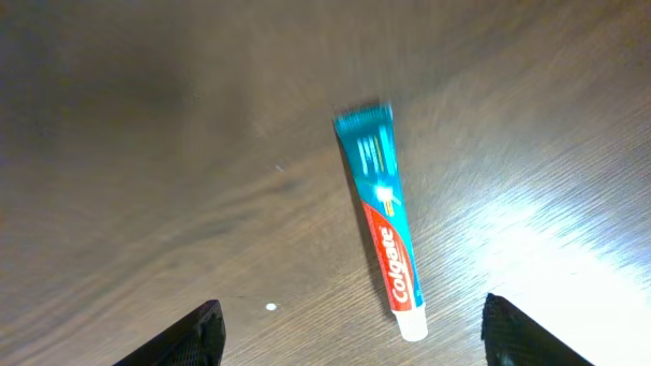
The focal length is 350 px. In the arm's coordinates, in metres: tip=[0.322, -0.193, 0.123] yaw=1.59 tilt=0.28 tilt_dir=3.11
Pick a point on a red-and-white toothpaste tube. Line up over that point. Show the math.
Red-and-white toothpaste tube: at (363, 125)
Where the gripper would land: (337, 216)
Gap right in the picture ≈ 0.014 m
Gap up in the picture ≈ 0.058 m
Picture right, in the arm's axes = (cos(yaw), sin(yaw)) = (cos(1.59), sin(1.59)) = (-0.019, 1.000)
Picture up, in the arm's axes = (-sin(yaw), cos(yaw)) = (-1.000, -0.019)
Move = gap right × picture right + gap up × picture up = 0.014 × (-0.019, 1.000) + 0.058 × (-1.000, -0.019) = (-0.058, 0.013) m
Target = tip + move = (0.322, -0.193) + (-0.058, 0.013) = (0.264, -0.180) m
Distance to move = √((-0.058)² + 0.013²) = 0.059 m
Lined up already (within 0.02 m)? 0.059 ≥ 0.02, so no
